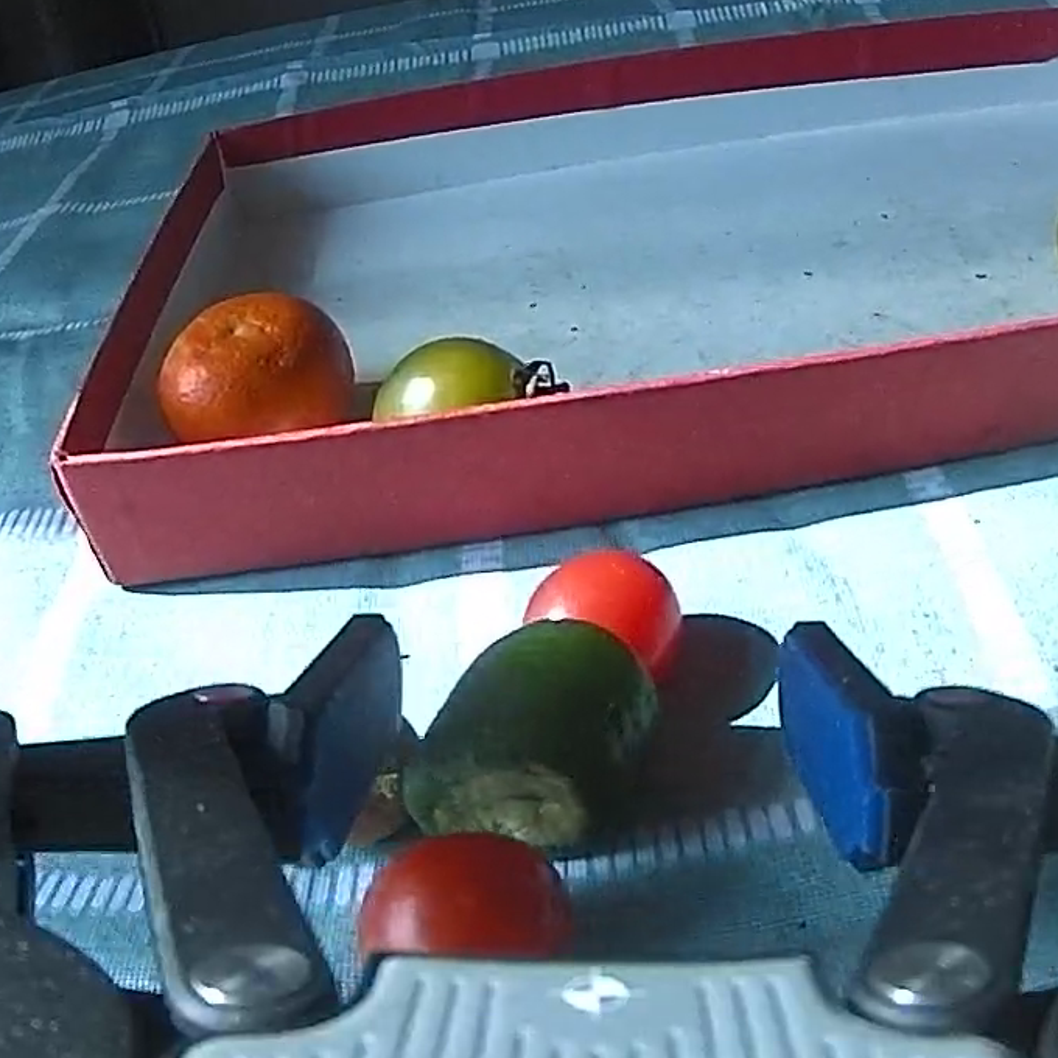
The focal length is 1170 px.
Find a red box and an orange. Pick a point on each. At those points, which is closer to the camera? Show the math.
Red box: pixel (783, 262), depth ≈ 31.2 cm
Orange: pixel (255, 360), depth ≈ 24.1 cm
Compare the depths: 24.1 < 31.2
Answer: orange
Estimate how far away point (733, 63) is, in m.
0.38
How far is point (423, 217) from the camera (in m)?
0.36
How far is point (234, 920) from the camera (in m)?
0.07
